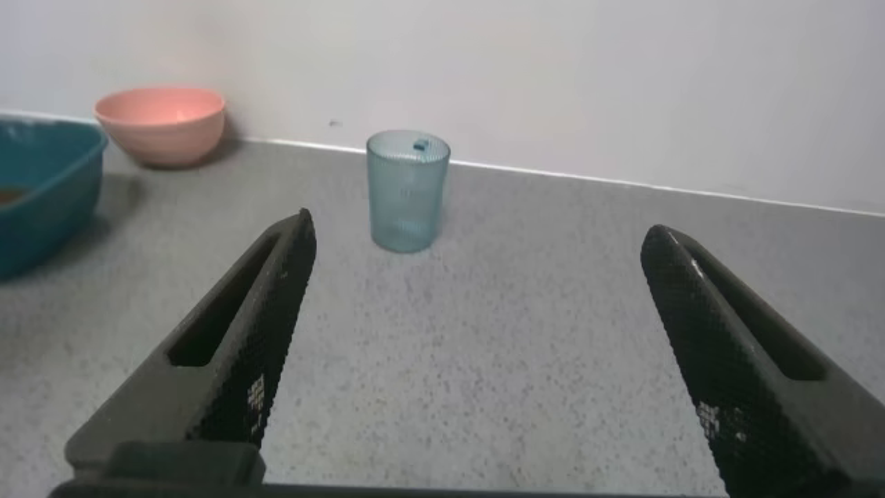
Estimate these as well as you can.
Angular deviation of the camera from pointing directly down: 55°
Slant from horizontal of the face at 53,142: 77°
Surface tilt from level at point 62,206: 70°
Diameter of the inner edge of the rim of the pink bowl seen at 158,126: 13 cm
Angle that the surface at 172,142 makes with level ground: 71°
